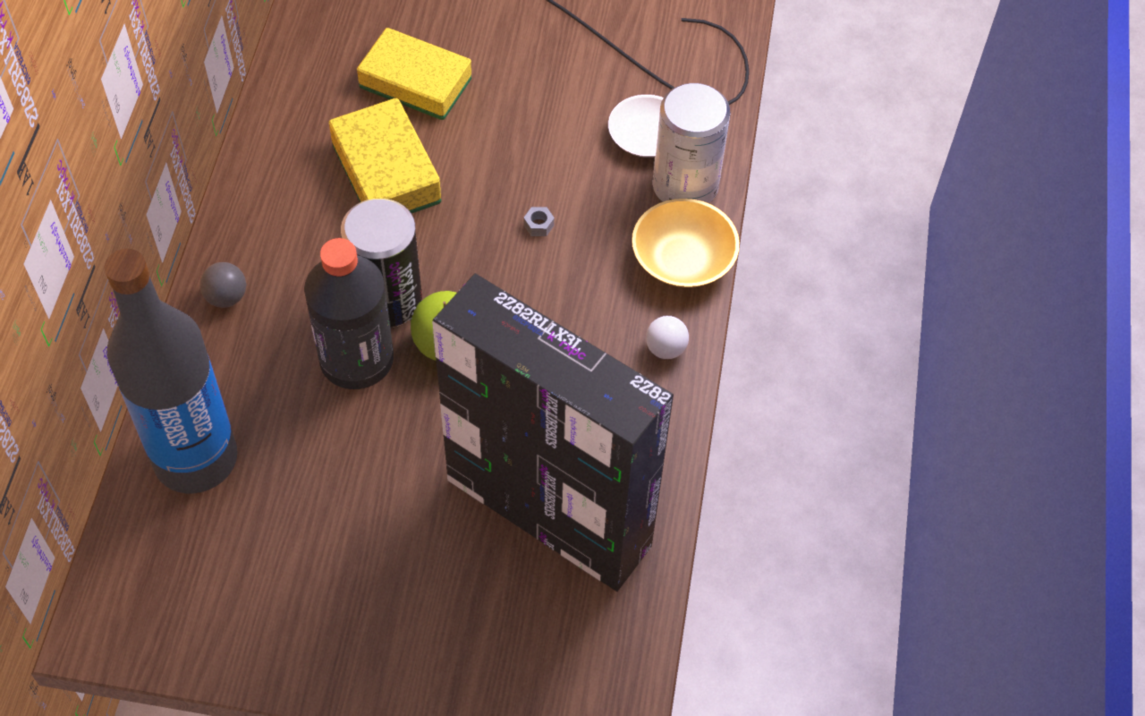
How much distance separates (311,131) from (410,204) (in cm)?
14.9

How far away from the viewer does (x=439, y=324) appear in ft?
4.135

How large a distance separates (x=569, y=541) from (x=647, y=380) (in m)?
0.236

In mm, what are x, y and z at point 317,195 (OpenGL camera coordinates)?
(-253, 161, -1651)

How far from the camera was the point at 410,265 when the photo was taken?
1505 mm

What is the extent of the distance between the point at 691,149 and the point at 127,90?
0.714m

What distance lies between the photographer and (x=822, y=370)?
2513 mm

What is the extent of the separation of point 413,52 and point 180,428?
523mm

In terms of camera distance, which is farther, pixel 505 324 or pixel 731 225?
pixel 731 225

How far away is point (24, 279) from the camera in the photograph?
5.567 feet

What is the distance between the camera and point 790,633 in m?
2.292

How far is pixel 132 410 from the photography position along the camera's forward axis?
1368 millimetres

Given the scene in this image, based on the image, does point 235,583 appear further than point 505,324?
Yes

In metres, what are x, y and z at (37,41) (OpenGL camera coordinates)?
(-0.526, 0.310, -1.637)

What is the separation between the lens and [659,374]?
1551 mm

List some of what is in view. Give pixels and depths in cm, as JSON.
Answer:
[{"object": "bottle", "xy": [349, 317], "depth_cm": 143.5}]

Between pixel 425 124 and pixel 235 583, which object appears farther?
pixel 425 124

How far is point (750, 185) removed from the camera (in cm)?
269.2
